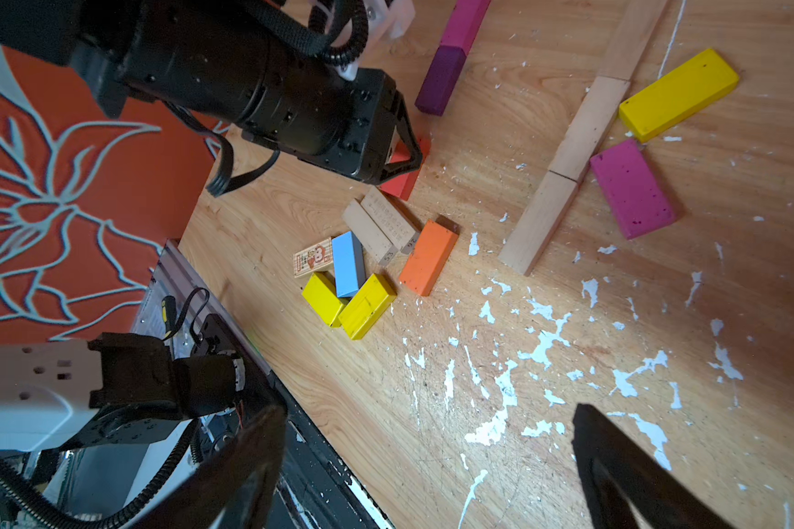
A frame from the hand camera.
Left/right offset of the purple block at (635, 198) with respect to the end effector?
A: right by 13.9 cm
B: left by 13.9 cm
A
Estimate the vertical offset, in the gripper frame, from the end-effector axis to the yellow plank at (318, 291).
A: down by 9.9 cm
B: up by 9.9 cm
A
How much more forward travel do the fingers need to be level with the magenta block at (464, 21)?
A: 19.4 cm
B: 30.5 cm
B
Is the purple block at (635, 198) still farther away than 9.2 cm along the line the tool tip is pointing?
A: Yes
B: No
A
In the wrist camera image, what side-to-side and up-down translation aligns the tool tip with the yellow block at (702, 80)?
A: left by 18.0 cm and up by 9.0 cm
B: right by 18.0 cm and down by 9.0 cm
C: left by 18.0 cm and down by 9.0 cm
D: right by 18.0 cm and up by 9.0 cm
D
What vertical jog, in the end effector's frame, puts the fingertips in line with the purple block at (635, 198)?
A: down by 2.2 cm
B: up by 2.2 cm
B
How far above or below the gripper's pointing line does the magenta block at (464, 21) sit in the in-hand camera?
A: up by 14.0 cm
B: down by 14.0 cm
A
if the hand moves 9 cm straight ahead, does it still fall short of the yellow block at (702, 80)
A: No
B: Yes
B
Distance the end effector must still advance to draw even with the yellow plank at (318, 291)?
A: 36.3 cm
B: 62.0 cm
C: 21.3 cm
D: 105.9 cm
C
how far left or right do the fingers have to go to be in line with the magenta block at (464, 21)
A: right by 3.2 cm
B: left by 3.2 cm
A
